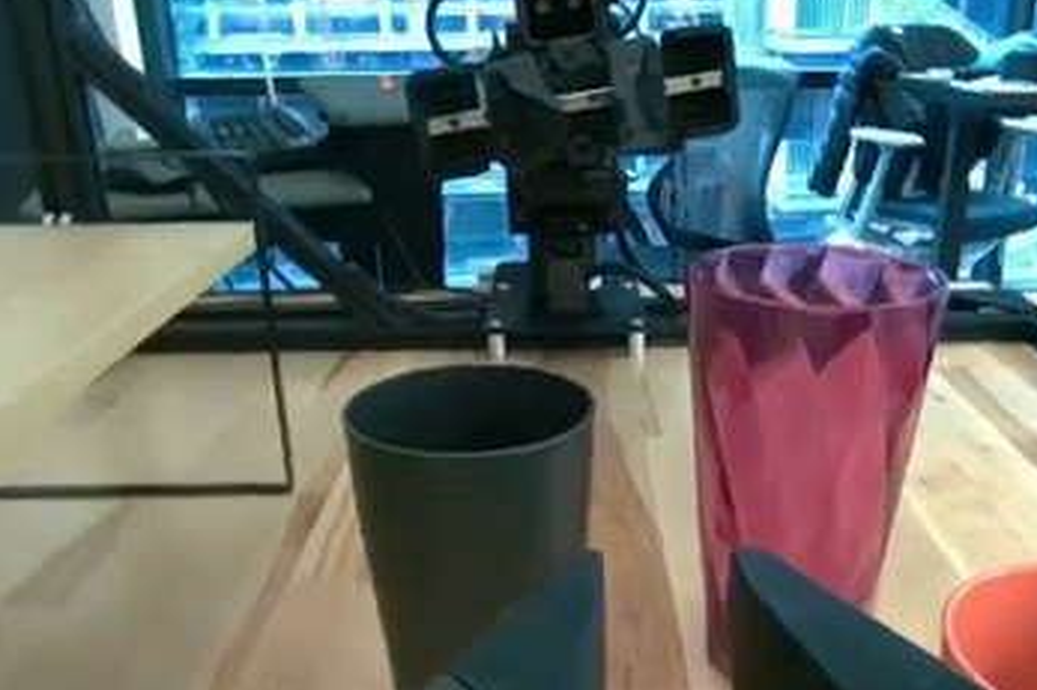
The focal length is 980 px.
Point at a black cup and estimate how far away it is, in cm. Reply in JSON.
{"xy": [503, 512], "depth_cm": 26.7}
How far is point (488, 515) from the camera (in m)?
0.266
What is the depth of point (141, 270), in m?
0.392
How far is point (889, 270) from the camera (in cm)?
35.1
